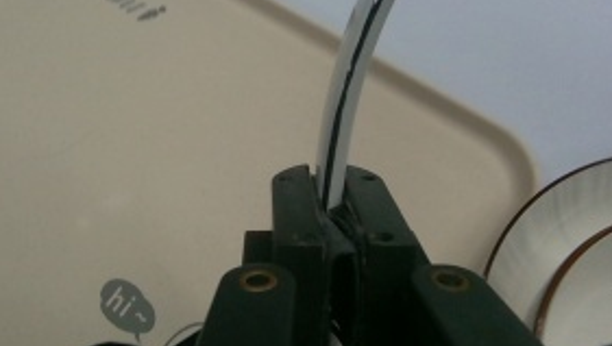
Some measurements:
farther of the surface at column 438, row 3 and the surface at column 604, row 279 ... the surface at column 438, row 3
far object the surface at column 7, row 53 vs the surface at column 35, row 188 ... the surface at column 7, row 53
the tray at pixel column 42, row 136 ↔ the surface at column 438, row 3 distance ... 10 in
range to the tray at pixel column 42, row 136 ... 10 in
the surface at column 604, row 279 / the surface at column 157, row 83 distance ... 9 in
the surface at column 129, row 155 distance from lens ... 10 in
